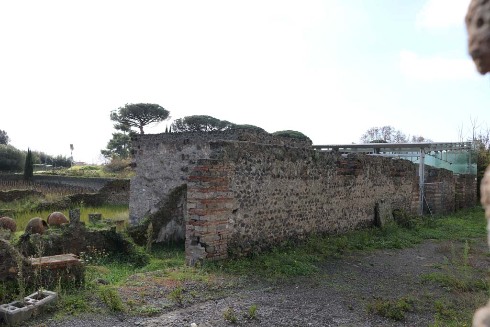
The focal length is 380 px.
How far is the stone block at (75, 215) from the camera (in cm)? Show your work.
Edges: (74, 208), (74, 224)
True size ≈ 32.1 cm
Size in the image = 224 - 208 = 16 px
Distance = focal length × true size / size in the image = 380 × 32.1 / 16 = 762.4 cm
